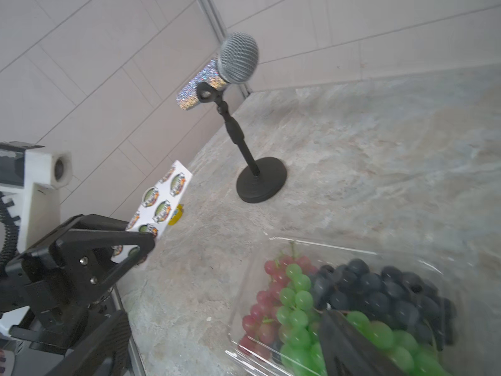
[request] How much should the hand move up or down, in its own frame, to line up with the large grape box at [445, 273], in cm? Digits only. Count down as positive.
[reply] +8.3
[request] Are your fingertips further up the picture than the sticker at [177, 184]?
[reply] no
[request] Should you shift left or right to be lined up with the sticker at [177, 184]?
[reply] left
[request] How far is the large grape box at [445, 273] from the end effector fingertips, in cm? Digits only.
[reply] 28.1
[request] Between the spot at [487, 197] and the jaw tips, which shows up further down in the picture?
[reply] the jaw tips
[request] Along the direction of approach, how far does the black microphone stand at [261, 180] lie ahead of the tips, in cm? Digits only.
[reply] 35.3
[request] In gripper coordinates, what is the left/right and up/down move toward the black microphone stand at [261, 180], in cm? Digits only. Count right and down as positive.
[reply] [+7.5, +7.8]
